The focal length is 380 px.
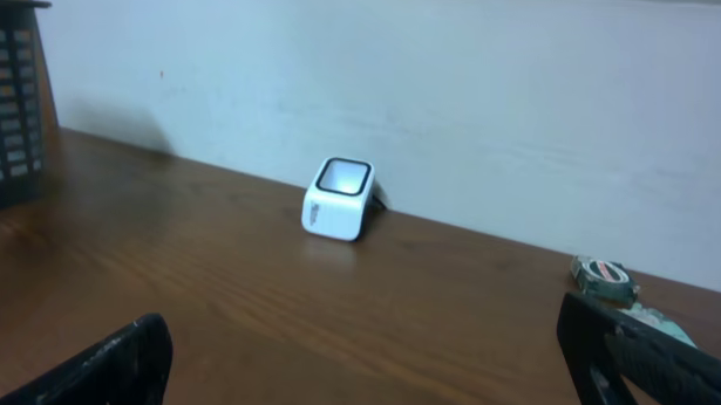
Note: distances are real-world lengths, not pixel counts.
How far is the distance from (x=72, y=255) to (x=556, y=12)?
2.245 feet

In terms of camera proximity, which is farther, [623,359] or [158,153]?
[158,153]

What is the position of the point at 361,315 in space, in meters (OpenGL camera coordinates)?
(0.001, -0.123, -0.416)

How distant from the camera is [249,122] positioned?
0.711m

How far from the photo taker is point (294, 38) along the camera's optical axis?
623mm

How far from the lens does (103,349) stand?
0.238 feet

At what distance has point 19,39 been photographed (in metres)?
0.484

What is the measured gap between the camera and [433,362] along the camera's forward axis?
0.367 metres

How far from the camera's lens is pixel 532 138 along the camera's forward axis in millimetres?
554

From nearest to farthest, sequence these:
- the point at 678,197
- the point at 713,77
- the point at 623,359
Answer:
the point at 623,359 → the point at 713,77 → the point at 678,197

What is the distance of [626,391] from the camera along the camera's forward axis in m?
0.082

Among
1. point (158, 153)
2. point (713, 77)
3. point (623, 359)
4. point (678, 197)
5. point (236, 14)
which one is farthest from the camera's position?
point (158, 153)

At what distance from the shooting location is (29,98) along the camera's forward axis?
1.694 feet

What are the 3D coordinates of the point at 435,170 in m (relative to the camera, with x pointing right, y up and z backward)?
(0.122, 0.053, -0.621)

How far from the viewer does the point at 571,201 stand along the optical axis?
56.6 cm

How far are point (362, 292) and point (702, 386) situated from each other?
40.9 centimetres

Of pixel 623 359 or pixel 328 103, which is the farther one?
pixel 328 103

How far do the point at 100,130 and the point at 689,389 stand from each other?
105.3 centimetres

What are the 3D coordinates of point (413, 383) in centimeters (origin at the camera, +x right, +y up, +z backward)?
(4.7, -16.3, -34.3)

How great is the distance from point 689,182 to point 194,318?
25.06 inches

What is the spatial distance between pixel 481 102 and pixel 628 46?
187 mm

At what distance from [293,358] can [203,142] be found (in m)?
0.556

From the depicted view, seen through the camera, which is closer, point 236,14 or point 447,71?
point 447,71
